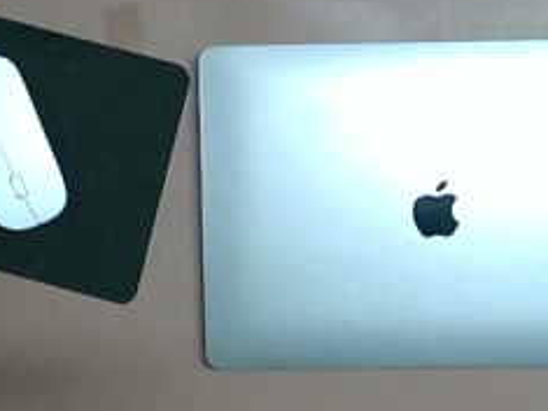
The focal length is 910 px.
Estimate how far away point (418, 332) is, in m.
0.60
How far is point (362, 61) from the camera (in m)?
0.58
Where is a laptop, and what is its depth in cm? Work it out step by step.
Location: (420, 204)
Opposite edges: (435, 42), (440, 365)
Size in the image = √((440 - 435)² + (365 - 42)²) = 323 px
Physical size ≈ 20.9 cm
Depth = focal length × physical size / size in the image = 910 × 20.9 / 323 = 58.9 cm
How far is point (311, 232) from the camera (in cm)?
59.7
